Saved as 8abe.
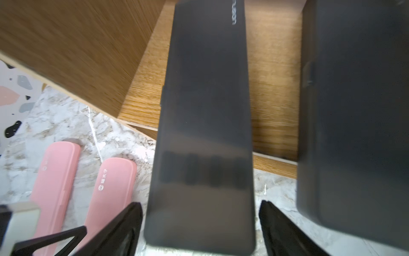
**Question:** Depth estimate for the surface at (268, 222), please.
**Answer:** 9.1 cm

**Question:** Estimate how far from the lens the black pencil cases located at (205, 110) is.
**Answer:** 10.6 cm

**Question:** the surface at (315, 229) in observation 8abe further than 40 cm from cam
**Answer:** No

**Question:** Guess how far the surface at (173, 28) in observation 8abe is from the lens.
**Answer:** 13.1 cm

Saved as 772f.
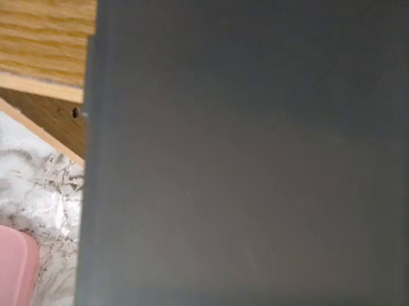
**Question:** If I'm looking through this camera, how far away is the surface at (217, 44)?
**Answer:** 8.2 cm

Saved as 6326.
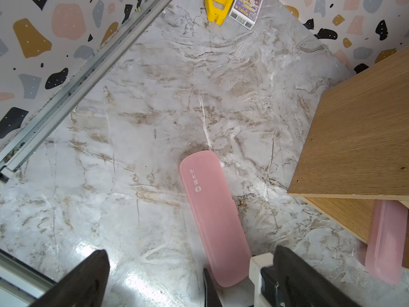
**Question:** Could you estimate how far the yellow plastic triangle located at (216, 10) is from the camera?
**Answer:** 37.5 cm

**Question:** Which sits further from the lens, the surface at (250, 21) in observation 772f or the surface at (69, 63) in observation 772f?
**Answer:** The surface at (69, 63) in observation 772f

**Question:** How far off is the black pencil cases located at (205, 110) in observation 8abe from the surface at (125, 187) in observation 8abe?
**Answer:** 25.9 cm

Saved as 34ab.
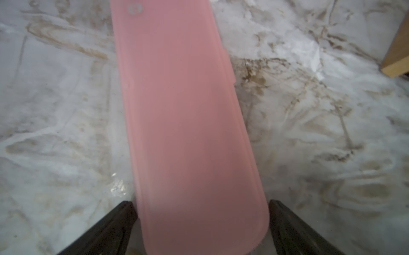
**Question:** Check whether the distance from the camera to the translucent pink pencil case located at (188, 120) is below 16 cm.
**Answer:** Yes

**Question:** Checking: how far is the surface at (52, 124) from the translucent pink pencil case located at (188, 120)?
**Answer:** 10.3 cm

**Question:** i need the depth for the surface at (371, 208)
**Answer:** 10.2 cm

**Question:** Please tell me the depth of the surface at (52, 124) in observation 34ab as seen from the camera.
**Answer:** 10.8 cm

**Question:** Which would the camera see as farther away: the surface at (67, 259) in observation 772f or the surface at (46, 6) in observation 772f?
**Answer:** The surface at (67, 259) in observation 772f

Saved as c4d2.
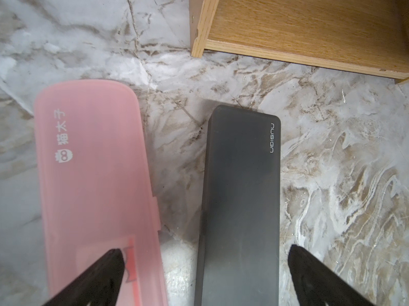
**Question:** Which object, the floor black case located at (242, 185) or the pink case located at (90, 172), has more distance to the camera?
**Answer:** The floor black case

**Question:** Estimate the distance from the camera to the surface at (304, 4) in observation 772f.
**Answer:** 8.2 cm

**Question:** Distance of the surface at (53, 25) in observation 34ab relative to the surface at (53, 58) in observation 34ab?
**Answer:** 3.1 cm

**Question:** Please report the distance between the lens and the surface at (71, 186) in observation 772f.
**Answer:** 31.2 cm

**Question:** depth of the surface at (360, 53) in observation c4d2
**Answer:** 21.5 cm

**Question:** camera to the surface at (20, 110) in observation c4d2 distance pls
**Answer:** 14.0 cm

